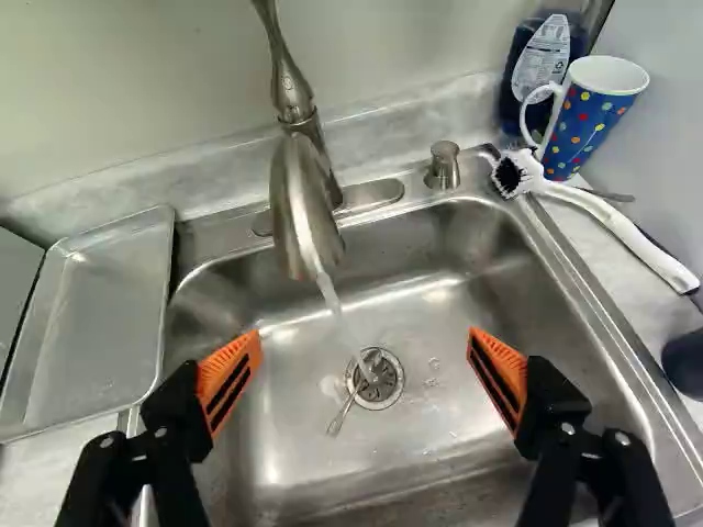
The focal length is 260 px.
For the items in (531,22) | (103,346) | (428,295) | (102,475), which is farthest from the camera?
(428,295)

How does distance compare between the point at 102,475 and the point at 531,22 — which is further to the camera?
the point at 531,22

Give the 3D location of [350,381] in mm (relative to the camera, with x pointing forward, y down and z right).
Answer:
(516, 213, -21)

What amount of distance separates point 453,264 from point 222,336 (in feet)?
1.513

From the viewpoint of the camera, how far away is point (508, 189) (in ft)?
1.300

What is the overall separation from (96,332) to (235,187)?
0.320 m

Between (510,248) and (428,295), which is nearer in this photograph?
(510,248)

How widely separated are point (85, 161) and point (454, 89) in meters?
0.581

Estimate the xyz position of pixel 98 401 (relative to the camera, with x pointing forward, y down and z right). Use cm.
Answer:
(35.1, 17.6, -36.3)

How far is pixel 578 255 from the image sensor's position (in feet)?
1.153

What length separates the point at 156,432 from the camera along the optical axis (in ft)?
0.329

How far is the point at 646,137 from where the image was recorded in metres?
0.318

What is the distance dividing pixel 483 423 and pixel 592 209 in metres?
0.374

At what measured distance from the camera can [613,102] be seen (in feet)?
0.958

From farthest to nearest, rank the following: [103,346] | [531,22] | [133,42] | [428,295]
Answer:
[428,295], [103,346], [531,22], [133,42]

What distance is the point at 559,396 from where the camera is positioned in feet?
0.356

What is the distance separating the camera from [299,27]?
321 millimetres

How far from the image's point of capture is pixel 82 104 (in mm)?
327

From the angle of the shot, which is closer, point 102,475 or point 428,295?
point 102,475

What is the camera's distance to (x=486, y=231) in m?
0.439

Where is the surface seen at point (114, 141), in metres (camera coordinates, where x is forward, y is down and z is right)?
(0.376, -0.194, -0.363)

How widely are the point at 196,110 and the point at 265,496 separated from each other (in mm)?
610

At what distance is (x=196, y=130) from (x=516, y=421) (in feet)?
1.672
